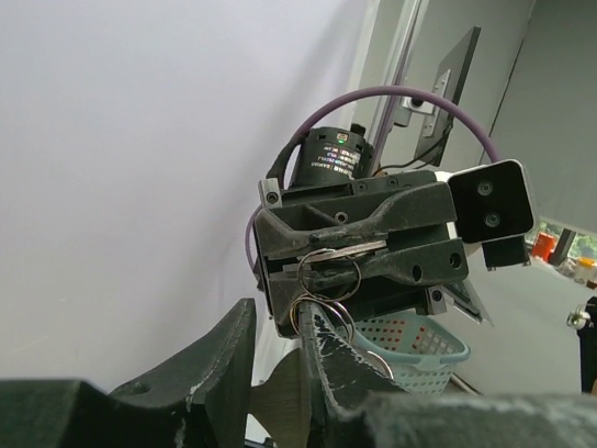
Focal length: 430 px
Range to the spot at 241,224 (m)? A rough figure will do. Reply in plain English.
The spot at 241,224 sits 0.8 m from the camera.
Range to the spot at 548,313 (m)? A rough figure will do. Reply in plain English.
The spot at 548,313 sits 2.3 m from the camera.
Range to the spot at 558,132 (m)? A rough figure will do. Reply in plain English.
The spot at 558,132 sits 2.6 m from the camera.
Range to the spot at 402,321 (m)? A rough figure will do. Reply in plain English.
The spot at 402,321 sits 1.0 m from the camera.
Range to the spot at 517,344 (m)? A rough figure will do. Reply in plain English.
The spot at 517,344 sits 2.4 m from the camera.
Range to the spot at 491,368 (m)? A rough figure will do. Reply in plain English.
The spot at 491,368 sits 2.5 m from the camera.
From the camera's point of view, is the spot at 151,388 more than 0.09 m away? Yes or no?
no
